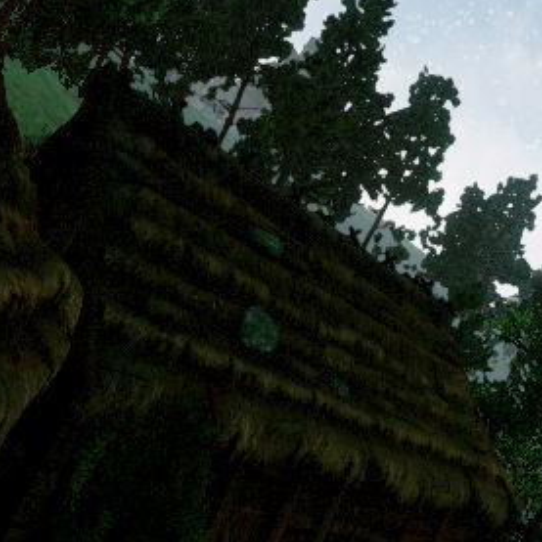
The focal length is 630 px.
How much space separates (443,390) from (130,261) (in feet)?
32.6

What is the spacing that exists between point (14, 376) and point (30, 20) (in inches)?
1437

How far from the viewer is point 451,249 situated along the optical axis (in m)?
65.9

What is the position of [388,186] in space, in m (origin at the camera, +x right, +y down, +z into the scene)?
(12.08, -8.61, 61.61)

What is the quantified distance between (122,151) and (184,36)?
123 ft

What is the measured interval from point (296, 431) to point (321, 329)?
112 inches

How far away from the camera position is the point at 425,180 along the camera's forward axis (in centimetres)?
5943

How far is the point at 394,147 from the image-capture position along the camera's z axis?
62.4 meters

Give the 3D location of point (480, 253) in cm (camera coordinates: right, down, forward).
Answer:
(2618, -231, 7475)

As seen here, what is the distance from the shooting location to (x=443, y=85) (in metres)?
63.6

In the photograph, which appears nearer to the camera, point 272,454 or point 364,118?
point 272,454

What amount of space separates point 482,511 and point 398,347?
443 cm

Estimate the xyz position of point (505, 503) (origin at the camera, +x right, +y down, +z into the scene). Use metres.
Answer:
(6.02, 5.86, 15.61)

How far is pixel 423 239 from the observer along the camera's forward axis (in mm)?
68968

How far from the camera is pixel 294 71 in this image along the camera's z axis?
163ft

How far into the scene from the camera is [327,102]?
5285cm

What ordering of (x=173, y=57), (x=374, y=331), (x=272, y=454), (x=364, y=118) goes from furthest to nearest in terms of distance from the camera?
(x=364, y=118)
(x=173, y=57)
(x=374, y=331)
(x=272, y=454)

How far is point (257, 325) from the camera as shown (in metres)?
11.1

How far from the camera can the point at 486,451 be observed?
619 inches

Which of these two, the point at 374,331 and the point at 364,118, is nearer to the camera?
the point at 374,331

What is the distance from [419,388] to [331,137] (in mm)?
39749

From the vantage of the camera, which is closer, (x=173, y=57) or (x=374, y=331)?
(x=374, y=331)

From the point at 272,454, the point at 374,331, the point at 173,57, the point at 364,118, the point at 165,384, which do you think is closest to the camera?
the point at 165,384
